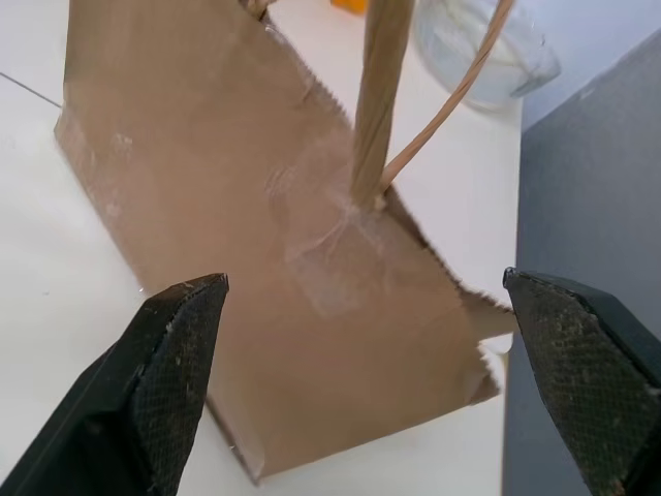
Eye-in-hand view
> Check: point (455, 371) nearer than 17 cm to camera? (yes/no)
Yes.
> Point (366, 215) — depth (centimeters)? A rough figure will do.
Approx. 11 cm.
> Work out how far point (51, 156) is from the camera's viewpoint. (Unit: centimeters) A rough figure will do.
Approx. 21 cm.
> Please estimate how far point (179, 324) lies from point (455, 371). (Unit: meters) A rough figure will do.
Approx. 0.08 m.
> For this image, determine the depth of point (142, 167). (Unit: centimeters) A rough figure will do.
Approx. 17 cm.
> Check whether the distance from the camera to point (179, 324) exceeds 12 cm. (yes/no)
No.
